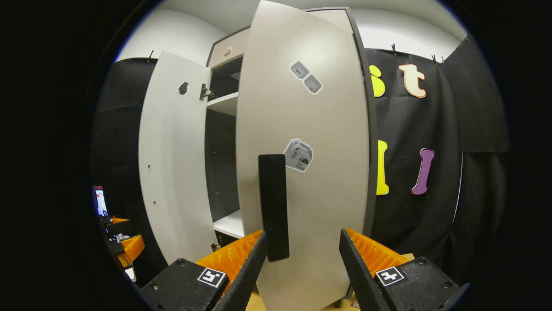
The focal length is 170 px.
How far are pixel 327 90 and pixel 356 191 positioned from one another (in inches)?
9.17

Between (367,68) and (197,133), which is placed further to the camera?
(197,133)

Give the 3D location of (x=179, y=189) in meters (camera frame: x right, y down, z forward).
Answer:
(-0.311, 0.105, 0.445)

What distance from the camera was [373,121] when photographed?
290 millimetres

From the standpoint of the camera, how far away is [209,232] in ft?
1.727

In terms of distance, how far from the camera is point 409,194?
0.669 m

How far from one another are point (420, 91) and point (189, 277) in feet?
4.038

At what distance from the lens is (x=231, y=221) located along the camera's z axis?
22.59 inches

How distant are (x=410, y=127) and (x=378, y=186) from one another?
43.4 centimetres

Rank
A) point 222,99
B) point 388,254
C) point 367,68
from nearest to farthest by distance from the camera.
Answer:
point 388,254, point 367,68, point 222,99

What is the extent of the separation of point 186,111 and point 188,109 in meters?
0.012

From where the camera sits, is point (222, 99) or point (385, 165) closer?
point (222, 99)

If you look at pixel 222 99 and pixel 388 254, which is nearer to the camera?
pixel 388 254

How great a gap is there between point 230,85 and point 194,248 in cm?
74.4

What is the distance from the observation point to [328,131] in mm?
291

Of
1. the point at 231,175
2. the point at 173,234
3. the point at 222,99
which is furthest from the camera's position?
the point at 231,175

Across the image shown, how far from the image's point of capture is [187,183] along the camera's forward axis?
47.9 centimetres

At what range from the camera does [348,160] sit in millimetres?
293

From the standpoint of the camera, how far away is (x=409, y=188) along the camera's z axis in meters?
0.673

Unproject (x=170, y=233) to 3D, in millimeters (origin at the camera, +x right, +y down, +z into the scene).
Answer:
(-349, 256, 379)

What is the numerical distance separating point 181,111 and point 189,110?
0.032 meters

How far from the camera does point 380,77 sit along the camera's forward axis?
74.9 centimetres

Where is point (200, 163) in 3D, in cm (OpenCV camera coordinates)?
(-26.2, 2.2, 53.3)
